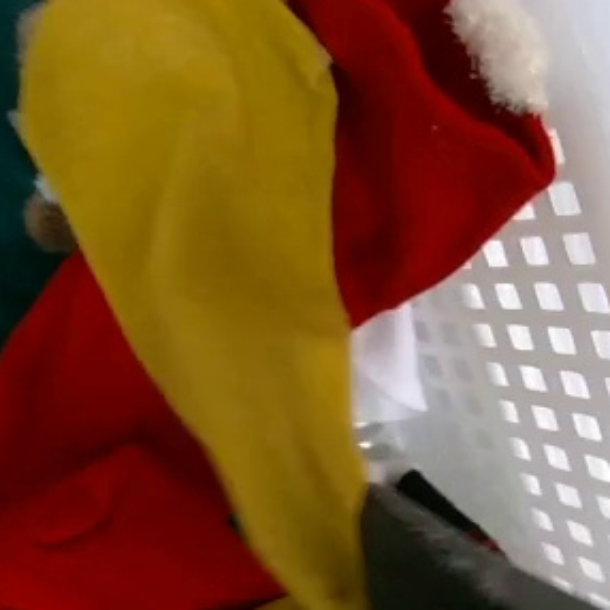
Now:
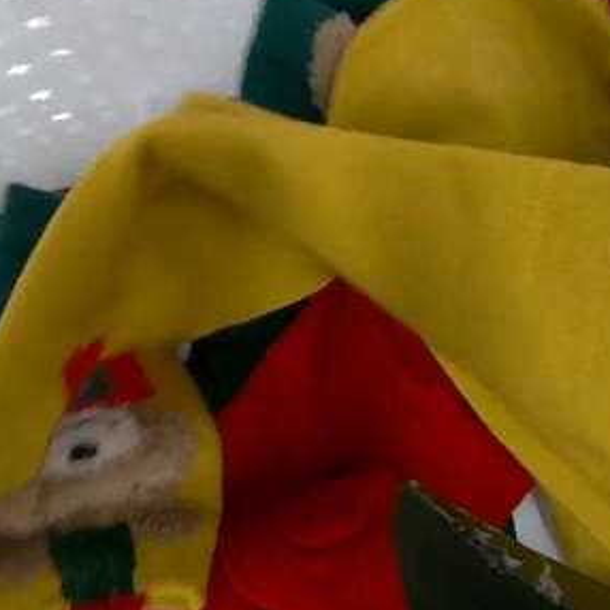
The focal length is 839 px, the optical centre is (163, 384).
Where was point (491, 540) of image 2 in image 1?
on the gripper
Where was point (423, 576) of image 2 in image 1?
on the gripper
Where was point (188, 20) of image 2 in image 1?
out of view
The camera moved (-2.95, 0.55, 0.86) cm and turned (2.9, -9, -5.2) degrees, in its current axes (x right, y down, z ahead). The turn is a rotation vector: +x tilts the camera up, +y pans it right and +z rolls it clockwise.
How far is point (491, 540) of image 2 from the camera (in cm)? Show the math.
Match in image 1: it moves with the camera, so can't triangulate
Depth ≈ 11.5 cm
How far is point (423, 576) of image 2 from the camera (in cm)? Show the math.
Match in image 1: it moves with the camera, so can't triangulate
Depth ≈ 13.3 cm
